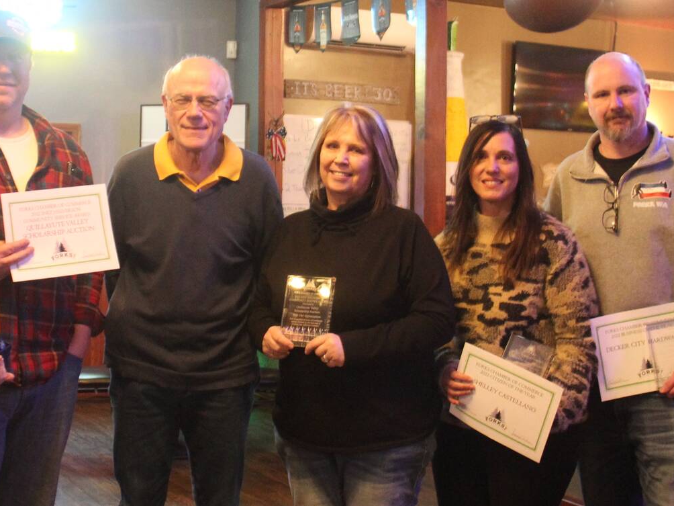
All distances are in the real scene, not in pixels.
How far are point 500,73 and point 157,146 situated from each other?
204 inches

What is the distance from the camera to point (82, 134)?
6402mm

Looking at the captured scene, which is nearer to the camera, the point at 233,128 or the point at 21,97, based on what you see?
the point at 21,97

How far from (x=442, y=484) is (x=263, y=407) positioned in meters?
3.82

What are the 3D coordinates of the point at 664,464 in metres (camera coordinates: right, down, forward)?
(0.81, 0.53, 2.34)

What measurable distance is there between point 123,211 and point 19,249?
1.23 ft

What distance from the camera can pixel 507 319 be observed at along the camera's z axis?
7.20 ft

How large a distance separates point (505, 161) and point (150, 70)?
4.86 meters

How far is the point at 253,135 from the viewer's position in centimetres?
629

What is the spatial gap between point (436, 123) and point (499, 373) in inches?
108

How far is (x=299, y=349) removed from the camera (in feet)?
6.87

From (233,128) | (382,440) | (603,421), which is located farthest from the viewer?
(233,128)

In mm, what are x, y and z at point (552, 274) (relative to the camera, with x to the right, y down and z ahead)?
(509, 51, 2211)

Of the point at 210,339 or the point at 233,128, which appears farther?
the point at 233,128

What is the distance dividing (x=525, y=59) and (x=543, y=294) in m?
5.23

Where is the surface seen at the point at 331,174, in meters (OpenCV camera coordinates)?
(-0.02, -0.19, 2.13)

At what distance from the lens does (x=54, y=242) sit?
1981 millimetres

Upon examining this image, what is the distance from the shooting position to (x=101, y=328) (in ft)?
7.37

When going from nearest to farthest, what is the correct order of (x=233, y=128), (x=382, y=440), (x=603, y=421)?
(x=382, y=440), (x=603, y=421), (x=233, y=128)

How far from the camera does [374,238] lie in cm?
211

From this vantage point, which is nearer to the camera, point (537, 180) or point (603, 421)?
point (603, 421)

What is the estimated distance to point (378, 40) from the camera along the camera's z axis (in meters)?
6.59

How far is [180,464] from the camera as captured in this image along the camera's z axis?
454cm
